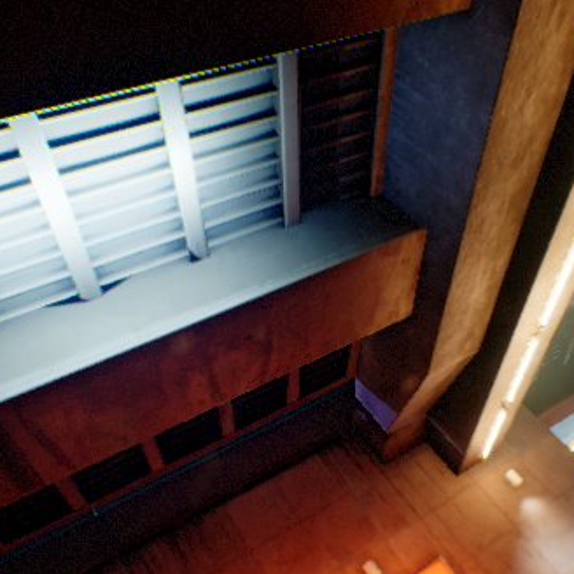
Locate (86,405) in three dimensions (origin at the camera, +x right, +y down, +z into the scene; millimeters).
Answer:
(-2870, 1737, 8035)

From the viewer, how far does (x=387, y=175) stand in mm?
10197

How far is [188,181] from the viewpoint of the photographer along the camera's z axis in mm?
8354

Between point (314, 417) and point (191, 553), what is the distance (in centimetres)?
512

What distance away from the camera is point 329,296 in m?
9.50

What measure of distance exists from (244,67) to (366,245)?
3.24 metres

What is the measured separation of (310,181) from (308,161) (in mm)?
374

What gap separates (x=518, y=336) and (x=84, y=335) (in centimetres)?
804

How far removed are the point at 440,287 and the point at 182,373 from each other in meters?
4.68

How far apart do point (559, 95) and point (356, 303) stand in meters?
4.36

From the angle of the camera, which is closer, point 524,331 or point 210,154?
point 210,154

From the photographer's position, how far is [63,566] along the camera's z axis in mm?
13015

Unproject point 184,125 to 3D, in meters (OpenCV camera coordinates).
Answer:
(-1.33, -2.07, 7.87)

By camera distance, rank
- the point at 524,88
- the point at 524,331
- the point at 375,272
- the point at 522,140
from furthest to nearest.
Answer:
the point at 524,331 > the point at 375,272 > the point at 522,140 > the point at 524,88

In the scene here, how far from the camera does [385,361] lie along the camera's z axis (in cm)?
1257

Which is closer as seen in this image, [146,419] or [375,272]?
[146,419]

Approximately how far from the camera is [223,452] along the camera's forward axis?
15282mm

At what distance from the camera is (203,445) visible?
12.8m

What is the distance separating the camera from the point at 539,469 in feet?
47.3

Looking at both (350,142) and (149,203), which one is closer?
(149,203)

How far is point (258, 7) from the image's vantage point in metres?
6.20

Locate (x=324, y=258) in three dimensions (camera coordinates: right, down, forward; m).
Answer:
(0.63, -0.41, 9.25)

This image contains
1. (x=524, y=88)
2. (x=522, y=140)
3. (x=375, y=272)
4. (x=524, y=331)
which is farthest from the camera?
(x=524, y=331)
